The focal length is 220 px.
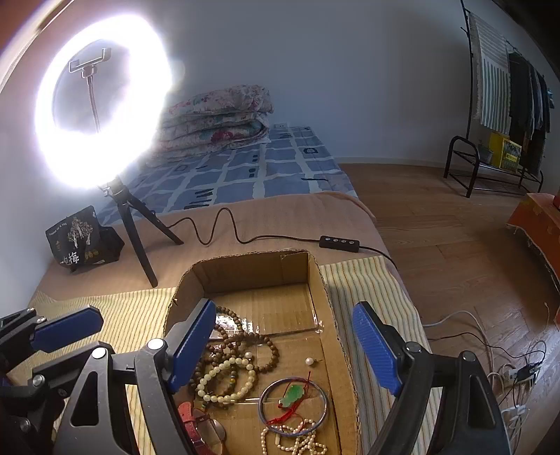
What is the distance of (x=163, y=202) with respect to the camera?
61.0 centimetres

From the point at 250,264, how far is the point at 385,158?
5.528 feet

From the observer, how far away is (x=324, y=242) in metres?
0.37

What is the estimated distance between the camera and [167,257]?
39.7cm

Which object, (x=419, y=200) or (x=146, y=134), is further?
(x=419, y=200)

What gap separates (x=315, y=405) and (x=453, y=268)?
33.18 inches

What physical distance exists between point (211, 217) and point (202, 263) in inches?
9.41

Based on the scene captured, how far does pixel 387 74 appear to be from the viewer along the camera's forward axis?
1.06 metres

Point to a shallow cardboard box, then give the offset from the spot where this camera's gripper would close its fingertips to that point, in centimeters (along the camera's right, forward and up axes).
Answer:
(245, 270), offset (-5.0, 15.7, 0.0)

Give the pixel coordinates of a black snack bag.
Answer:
[82,240]

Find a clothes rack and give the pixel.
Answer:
[508, 105]

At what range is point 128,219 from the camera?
0.30 meters

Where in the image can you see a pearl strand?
(298, 443)

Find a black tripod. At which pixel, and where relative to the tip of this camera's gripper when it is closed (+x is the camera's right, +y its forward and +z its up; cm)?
[132, 231], offset (-26.2, 18.1, 5.7)

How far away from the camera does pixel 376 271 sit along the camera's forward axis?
313mm

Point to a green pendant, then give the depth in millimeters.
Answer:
(296, 394), 187 millimeters

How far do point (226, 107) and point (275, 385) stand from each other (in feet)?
3.38

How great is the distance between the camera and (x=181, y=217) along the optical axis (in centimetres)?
50.7

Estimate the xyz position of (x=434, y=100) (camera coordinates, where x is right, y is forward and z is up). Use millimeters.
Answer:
(1235, 1119, 1150)

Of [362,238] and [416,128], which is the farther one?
[416,128]

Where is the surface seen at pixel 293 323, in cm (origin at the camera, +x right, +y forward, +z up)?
(1.5, 25.7, -10.1)

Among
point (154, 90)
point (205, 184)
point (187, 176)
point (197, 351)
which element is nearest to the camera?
point (197, 351)

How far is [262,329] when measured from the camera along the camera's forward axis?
9.98 inches
